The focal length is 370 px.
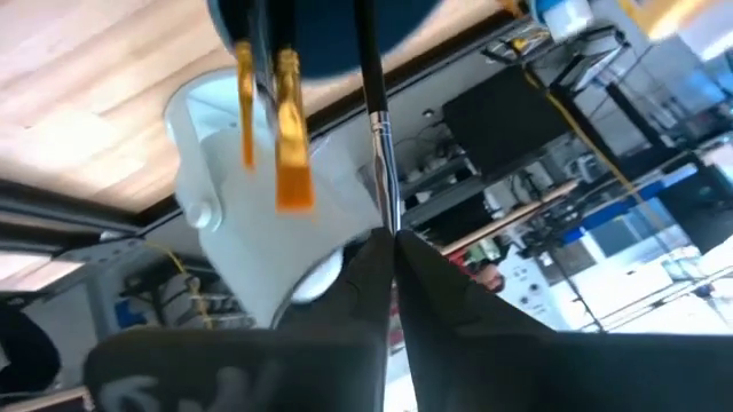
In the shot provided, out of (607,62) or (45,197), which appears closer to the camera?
(45,197)

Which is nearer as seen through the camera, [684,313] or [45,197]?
[45,197]

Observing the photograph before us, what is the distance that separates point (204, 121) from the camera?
28.9 cm

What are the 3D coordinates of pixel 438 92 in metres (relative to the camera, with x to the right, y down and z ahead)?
(0.451, -0.705, 2.255)

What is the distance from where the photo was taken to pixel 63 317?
96.92 inches

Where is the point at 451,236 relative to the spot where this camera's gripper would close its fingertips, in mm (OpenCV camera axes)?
(609, 183, 2510)

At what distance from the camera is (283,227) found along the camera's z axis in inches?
8.97

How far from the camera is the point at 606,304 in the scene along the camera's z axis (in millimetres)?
3911

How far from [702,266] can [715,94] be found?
5.752ft

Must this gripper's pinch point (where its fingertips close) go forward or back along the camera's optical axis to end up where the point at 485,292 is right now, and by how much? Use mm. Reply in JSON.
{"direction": "back", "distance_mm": 40}

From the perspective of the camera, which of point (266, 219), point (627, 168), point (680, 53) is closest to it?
point (266, 219)

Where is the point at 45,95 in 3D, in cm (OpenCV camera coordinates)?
(-20.2, -7.1, 23.2)

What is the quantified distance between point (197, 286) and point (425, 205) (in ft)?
5.612

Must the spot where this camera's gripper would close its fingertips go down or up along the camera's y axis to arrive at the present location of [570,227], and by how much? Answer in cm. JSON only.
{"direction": "down", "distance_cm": 12.2}

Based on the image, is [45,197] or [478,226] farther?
[478,226]

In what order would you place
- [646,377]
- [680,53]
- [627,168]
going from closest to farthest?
[646,377]
[627,168]
[680,53]

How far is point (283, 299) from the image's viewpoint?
0.212 meters

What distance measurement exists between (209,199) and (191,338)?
0.730 ft

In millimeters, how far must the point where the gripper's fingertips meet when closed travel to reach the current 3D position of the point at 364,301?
45

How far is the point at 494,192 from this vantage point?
8.949ft

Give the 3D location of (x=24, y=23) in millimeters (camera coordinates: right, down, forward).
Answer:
(-178, -97, 193)

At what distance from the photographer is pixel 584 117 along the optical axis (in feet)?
8.149

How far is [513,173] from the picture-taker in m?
2.325

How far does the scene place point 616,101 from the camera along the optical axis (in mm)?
2756

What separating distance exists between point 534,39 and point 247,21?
2392 millimetres

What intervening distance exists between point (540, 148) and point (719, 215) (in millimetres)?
1103

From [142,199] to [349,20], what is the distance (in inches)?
12.95
